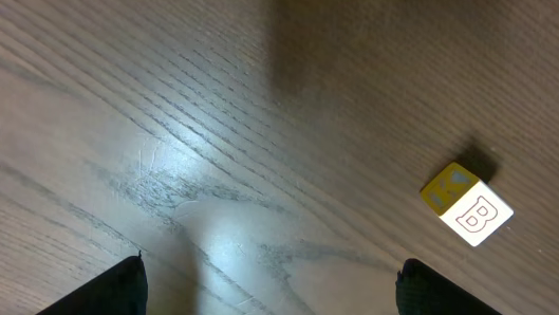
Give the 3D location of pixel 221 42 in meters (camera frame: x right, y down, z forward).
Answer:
(-0.032, -0.062, 0.186)

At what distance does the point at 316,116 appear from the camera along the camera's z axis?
200mm

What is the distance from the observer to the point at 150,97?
194 millimetres

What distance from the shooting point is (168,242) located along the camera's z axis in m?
0.226

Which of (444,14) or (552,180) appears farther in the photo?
(552,180)

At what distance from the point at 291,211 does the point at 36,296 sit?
0.193 metres

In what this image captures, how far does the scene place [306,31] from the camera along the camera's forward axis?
18.4 centimetres

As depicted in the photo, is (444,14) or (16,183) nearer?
(444,14)

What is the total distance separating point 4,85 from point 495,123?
0.935ft

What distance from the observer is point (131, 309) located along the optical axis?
0.086 metres

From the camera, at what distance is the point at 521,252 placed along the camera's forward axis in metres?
0.232

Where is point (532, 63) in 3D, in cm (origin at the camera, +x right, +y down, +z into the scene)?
(14.1, -5.2, 19.2)

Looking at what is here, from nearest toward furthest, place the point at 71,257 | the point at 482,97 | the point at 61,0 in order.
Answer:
1. the point at 61,0
2. the point at 482,97
3. the point at 71,257

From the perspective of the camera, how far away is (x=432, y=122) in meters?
0.202

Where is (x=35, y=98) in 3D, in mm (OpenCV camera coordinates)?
(-141, -34, 193)

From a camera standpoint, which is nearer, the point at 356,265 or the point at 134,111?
the point at 134,111

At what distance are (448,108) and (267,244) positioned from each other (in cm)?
13.9

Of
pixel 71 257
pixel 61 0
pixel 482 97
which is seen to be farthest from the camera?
pixel 71 257

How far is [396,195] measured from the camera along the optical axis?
21.7 centimetres

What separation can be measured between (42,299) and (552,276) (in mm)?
359

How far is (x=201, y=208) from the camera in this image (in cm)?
21.8

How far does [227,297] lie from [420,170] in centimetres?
15.5

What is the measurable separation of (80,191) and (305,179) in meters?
0.142
